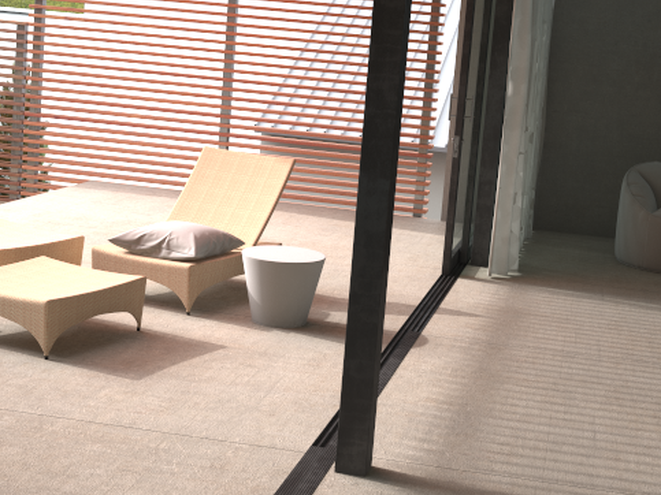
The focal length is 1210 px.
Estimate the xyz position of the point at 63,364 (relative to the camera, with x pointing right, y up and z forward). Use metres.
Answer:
(-1.26, -0.55, 5.90)

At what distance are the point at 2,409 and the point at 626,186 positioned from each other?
5704mm

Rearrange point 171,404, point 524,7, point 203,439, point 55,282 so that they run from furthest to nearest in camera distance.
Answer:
1. point 524,7
2. point 55,282
3. point 171,404
4. point 203,439

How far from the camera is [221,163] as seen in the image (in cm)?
794

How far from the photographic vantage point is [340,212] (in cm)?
1097

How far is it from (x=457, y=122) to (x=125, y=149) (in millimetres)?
4391

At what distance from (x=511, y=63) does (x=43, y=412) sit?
4363 mm

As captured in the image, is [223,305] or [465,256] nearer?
[223,305]

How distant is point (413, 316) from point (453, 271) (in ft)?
4.86

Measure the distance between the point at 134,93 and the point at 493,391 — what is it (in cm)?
1330

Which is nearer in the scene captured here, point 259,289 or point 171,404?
point 171,404

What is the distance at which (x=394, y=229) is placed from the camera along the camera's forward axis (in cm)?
1033

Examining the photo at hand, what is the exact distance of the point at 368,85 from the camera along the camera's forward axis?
441 centimetres

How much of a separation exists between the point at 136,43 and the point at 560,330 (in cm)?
583

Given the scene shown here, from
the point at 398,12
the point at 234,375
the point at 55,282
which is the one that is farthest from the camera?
the point at 55,282

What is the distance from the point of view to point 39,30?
1165 cm

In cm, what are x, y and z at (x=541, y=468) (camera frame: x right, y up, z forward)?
(85, -89, 488)

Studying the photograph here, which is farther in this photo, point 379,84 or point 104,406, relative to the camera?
point 104,406

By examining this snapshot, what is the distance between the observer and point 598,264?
9.31 metres

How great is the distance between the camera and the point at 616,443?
5228 mm

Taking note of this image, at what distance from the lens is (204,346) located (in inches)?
250

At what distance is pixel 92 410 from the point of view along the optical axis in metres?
5.28

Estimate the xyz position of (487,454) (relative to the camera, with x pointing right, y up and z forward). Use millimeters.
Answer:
(650, -853, 4995)
